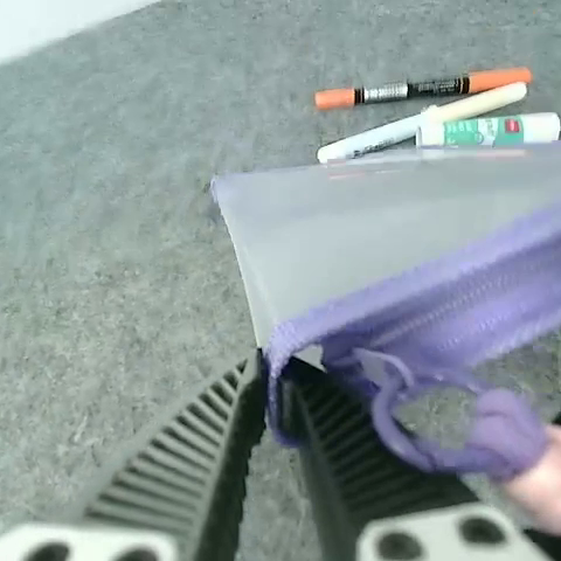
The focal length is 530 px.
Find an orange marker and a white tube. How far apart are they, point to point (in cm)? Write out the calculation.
Orange marker: pixel (473, 82), depth ≈ 34.7 cm
White tube: pixel (372, 140), depth ≈ 33.2 cm
Offset in the image plane ≈ 8.0 cm
Depth offset = 34.7 − 33.2 = 1.5 cm
Straight-line distance = √(offset in the image plane² + depth offset²) = √(8.0² + 1.5²) = 8.1 cm
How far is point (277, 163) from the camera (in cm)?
32.9
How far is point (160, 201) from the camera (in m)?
0.32
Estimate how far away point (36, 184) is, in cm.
33.1
